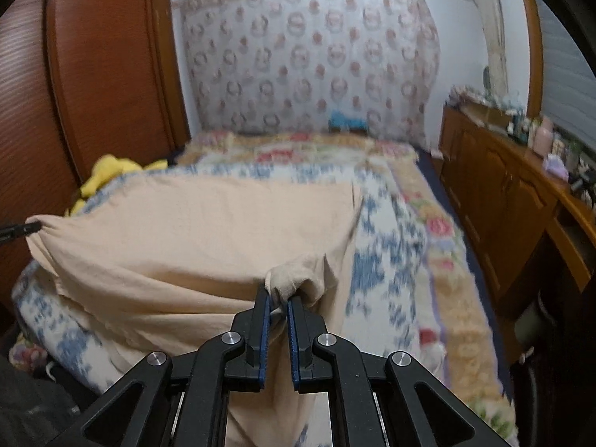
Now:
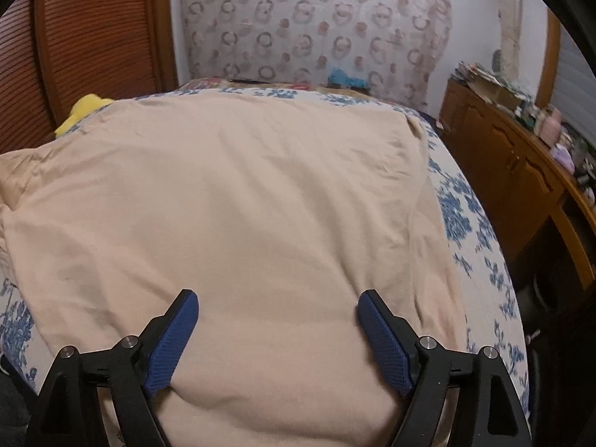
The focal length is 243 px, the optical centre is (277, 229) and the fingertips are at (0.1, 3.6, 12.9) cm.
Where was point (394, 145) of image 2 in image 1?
[332, 218]
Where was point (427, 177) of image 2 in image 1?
[352, 243]
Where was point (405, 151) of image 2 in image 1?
[338, 223]
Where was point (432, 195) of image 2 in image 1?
[351, 257]
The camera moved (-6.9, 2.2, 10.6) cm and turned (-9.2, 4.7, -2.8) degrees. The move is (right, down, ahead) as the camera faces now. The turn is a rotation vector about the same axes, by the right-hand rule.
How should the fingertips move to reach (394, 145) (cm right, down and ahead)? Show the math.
Same point in image 1: (332, 218)
Lens distortion: too large to triangulate
Depth ≈ 21.1 cm
Right of the camera ≈ 11.7 cm
Down from the camera ≈ -8.3 cm
Offset = (right, down, depth) − fingertips = (11.7, -8.3, 21.1) − (0.1, 3.6, 12.9) = (11.6, -11.9, 8.2) cm
Would closing now pinch that exact spot? no
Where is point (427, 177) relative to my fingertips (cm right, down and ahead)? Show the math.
Same point in image 1: (352, 243)
Lens distortion: too large to triangulate
Depth ≈ 16.3 cm
Right of the camera ≈ 11.9 cm
Down from the camera ≈ -4.1 cm
Offset = (right, down, depth) − fingertips = (11.9, -4.1, 16.3) − (0.1, 3.6, 12.9) = (11.8, -7.7, 3.4) cm
Would closing now pinch that exact spot? no
